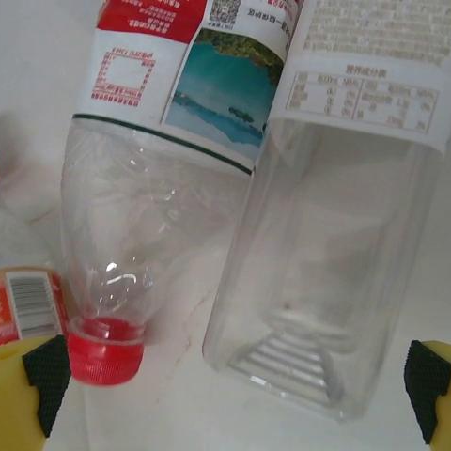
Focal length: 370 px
After rotating this photo by 360 degrees, is the slim bottle @ (316,272) to the left or right of the wider bottle @ (165,135)? Right
Suppose something hits the wider bottle @ (165,135) on the side next to the slim bottle @ (316,272). Does the wider bottle @ (165,135) move right or left in the image? Left
Suppose the wrist-camera picture is spun 180 degrees. Of the slim bottle @ (316,272) or the wider bottle @ (165,135), which ends up closer to the image's top? The slim bottle
Measuring in pixels up from the bottom edge of the photo, is the wider bottle @ (165,135) at a lesser height than the slim bottle @ (316,272)? No
